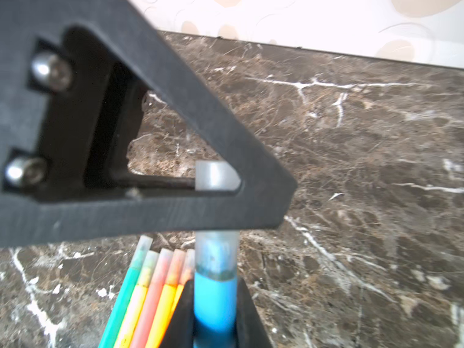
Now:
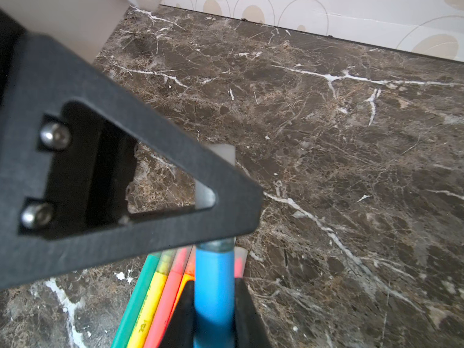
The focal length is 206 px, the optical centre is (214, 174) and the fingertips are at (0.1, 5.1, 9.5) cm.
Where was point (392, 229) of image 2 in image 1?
[362, 224]
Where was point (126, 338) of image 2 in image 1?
out of view
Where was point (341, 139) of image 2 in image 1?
[311, 142]
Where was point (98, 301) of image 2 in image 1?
[80, 320]
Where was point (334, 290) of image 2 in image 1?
[311, 288]
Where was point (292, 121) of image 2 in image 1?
[265, 128]
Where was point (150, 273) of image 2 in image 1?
[130, 287]
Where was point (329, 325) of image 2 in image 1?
[307, 324]
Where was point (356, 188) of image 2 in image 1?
[327, 188]
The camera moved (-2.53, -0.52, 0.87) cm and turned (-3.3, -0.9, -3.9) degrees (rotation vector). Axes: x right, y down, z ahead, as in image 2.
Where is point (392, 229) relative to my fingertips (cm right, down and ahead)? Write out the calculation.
Same point in image 1: (362, 224)
Lens distortion: small
Without the rotation = (362, 224) rotated by (3.3, 0.9, 3.9) degrees = (362, 222)
Shift in x = 362 − 392 = -30 px
Pixels from centre = 362 − 214 = 148 px
Depth = (focal length × move right − pixels from centre × move ahead) ÷ shift = (206 × (-2.53) − 148 × 0.87) ÷ (-30) = (-521.18 − 128.76) ÷ (-30) = -649.94 ÷ (-30) = 21.7 cm
Right of the camera ≈ 18.8 cm
Down from the camera ≈ 5.5 cm
Offset = (right, down, depth) − fingertips = (18.8, 5.5, 21.7) − (0.1, 5.1, 9.5) = (18.7, 0.4, 12.2) cm
Between the fingers? no
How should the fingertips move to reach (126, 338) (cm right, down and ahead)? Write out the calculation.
Same point in image 1: out of view, so can't triangulate
Depth by eye ≈ 20.1 cm
Right of the camera ≈ -8.6 cm
Down from the camera ≈ 15.0 cm
Offset = (right, down, depth) − fingertips = (-8.6, 15.0, 20.1) − (0.1, 5.1, 9.5) = (-8.7, 9.9, 10.6) cm
Between the fingers? no
